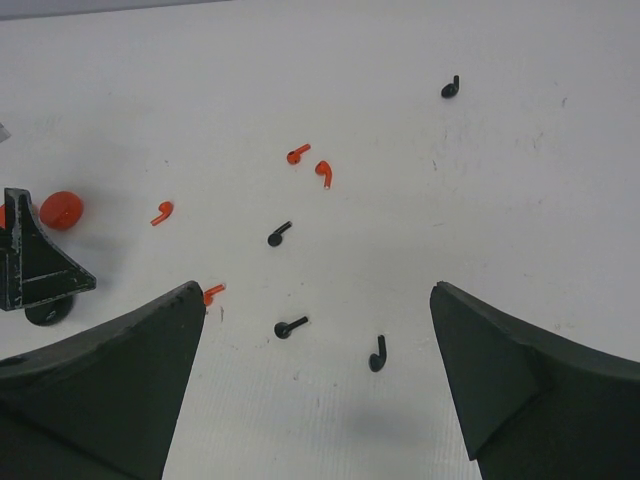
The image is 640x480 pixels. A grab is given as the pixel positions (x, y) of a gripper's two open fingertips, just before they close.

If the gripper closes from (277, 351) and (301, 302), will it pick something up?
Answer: Yes

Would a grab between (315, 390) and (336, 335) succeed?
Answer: No

